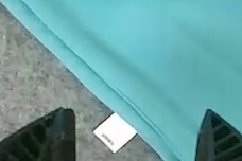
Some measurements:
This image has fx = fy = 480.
Can you tell how far the small white tag at [115, 133] is from the camera? I need it in cm. A rough figure will do. Return JSON.

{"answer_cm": 22}

Does the width of the small white tag at [115, 133] exceed 3cm? Return JSON.

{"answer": false}

